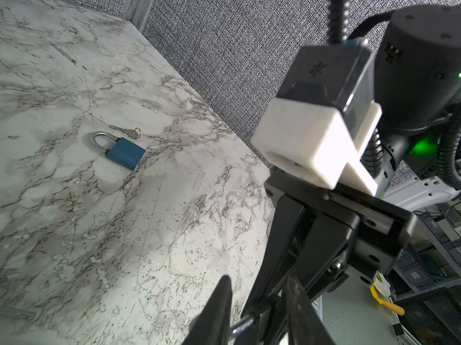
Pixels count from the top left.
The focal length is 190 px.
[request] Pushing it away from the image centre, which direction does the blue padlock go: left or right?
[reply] left
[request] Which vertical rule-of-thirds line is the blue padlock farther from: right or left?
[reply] right
